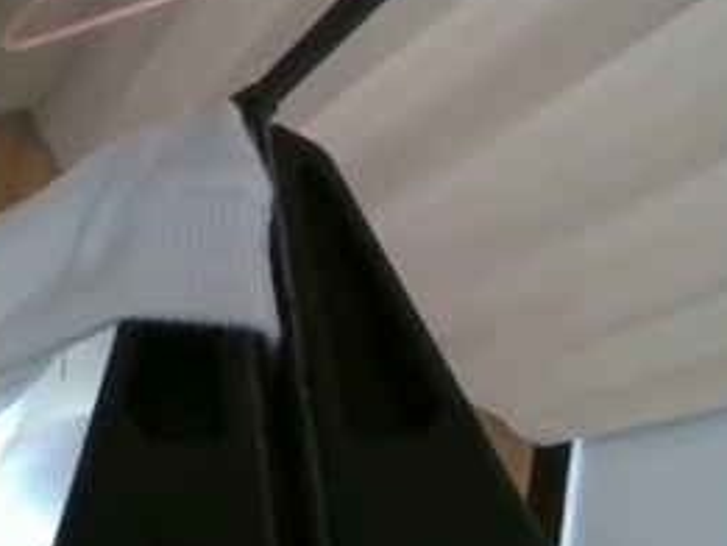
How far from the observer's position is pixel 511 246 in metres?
1.283

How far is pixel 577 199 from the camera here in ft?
3.860

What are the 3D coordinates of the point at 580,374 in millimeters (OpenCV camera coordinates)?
(327, 154, 1525)

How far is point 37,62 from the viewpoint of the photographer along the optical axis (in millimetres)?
1222

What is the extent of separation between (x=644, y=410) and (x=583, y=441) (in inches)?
6.89

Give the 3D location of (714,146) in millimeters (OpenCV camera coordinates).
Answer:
(366, -139, 1048)

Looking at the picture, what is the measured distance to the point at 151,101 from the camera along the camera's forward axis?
1202 millimetres

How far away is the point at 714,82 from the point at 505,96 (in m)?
0.206

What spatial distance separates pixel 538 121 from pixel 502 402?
2.357 ft

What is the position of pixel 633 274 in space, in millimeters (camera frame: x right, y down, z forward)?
(342, -3, 1275)

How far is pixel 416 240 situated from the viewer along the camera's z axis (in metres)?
1.313

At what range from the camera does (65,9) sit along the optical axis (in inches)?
44.22

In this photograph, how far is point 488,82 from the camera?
1.065m

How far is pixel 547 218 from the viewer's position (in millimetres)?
1220

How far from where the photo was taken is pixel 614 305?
1344 mm

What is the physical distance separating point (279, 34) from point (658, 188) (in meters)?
0.476

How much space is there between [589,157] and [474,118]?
5.31 inches
